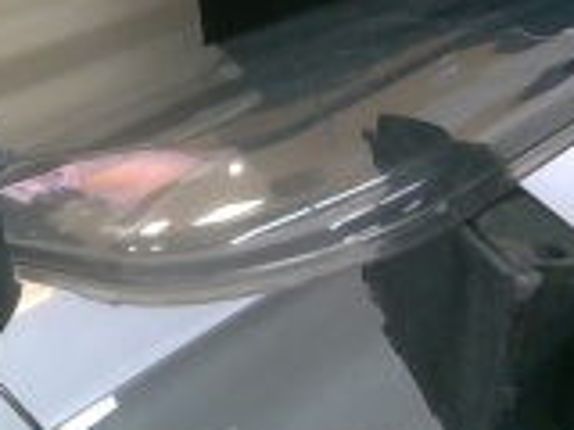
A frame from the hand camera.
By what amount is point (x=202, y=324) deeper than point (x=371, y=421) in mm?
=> 42
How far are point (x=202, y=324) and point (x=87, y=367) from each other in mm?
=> 48
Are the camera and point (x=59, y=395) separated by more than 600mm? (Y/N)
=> N
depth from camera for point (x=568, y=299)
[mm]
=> 79
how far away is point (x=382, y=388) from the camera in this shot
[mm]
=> 280
